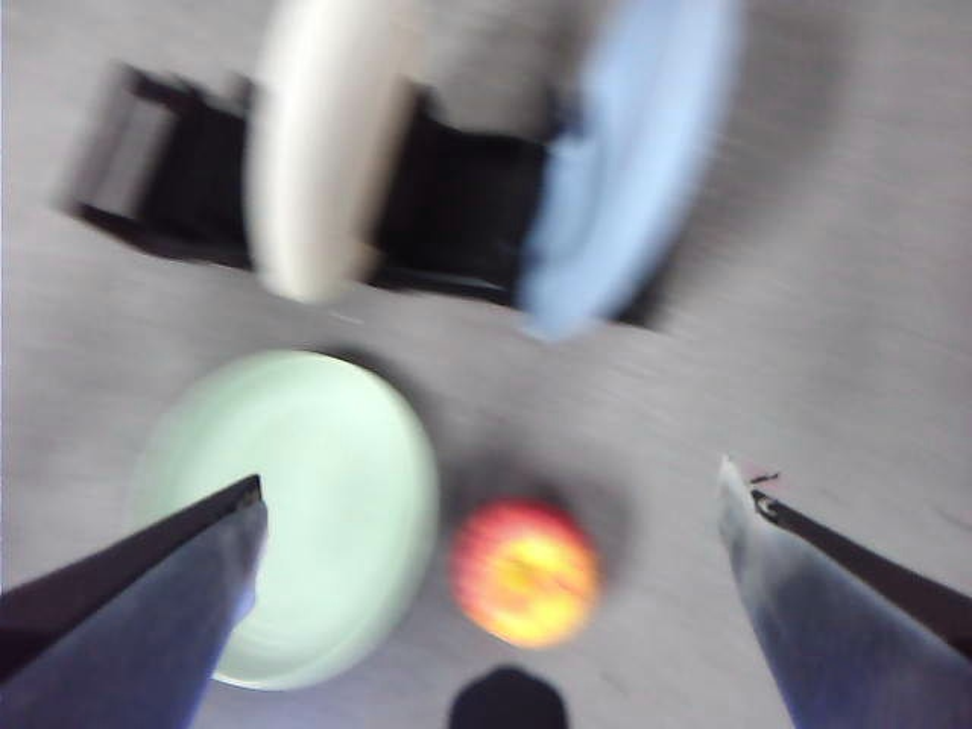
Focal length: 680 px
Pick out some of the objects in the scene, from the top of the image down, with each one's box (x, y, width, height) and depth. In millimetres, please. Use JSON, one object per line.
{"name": "blue plate", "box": [519, 0, 224, 339], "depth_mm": 252}
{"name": "light green plate", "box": [134, 351, 303, 339], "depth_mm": 432}
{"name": "red apple", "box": [451, 498, 149, 149], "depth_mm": 329}

